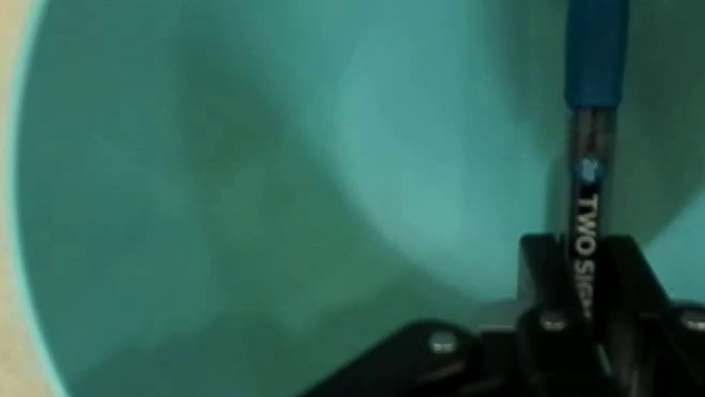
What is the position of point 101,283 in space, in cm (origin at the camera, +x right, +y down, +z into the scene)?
(-4.0, 1.4, 13.2)

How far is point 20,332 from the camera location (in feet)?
0.656

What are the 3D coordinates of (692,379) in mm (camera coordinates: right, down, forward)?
(48, 26, 106)

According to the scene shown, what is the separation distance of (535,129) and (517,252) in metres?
0.027

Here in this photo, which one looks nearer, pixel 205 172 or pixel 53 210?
pixel 53 210

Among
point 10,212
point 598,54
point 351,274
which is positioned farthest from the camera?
point 351,274

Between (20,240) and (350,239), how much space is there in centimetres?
7.4

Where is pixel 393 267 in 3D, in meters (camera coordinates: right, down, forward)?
(0.009, 0.016, 0.177)

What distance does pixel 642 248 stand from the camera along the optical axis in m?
0.175

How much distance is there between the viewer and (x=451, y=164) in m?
0.172

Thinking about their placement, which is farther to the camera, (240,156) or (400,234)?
(400,234)

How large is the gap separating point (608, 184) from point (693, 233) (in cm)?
3.0

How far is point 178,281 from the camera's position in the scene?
147 mm

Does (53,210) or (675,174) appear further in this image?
(675,174)

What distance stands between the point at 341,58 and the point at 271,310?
0.054 meters

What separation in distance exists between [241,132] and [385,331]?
0.185 ft

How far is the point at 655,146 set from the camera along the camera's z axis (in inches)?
6.57

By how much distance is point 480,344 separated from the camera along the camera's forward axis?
0.127 meters

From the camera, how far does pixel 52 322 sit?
0.124 m

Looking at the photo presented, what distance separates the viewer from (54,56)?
0.113 meters

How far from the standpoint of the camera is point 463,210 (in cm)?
17.5

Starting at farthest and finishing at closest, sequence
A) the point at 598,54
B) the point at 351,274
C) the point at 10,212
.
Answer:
the point at 351,274
the point at 598,54
the point at 10,212
